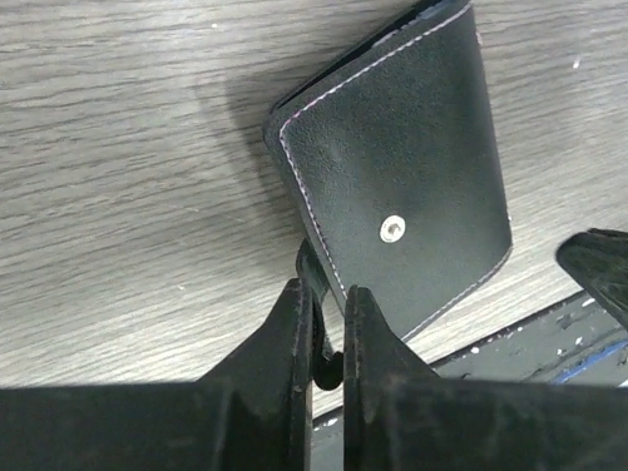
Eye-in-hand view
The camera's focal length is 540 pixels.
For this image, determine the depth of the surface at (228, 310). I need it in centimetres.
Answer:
17.8cm.
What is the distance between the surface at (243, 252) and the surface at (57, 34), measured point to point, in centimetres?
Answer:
7.9cm.
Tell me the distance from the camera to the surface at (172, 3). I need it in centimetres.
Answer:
12.8cm.
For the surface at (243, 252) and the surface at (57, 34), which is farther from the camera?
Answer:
The surface at (243, 252).
